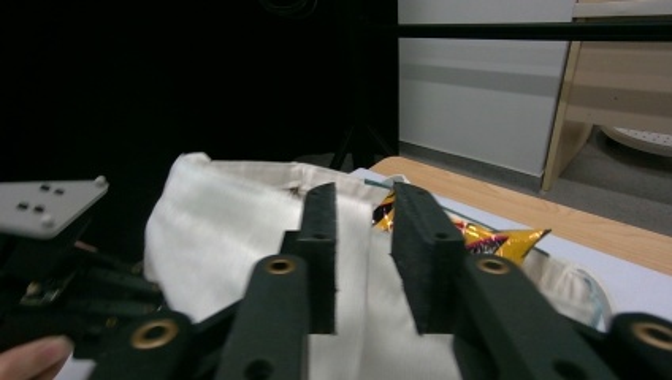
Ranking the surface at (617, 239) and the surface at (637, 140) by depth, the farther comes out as the surface at (637, 140).
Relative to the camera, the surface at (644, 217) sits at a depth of 1.21 meters.
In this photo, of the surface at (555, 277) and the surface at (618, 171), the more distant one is the surface at (618, 171).
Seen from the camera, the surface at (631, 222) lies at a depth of 1.20 meters.
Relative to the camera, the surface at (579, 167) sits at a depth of 1.53 meters.
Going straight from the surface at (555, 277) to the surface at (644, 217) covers 1.25 meters.
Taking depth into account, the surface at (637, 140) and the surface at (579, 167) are 0.24 meters apart.
